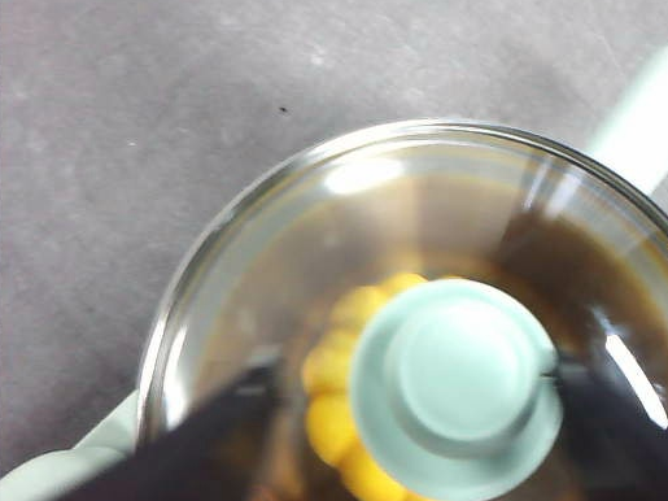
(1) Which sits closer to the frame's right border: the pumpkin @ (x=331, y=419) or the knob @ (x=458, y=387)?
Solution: the knob
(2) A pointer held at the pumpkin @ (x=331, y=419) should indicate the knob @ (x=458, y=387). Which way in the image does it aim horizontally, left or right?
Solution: right
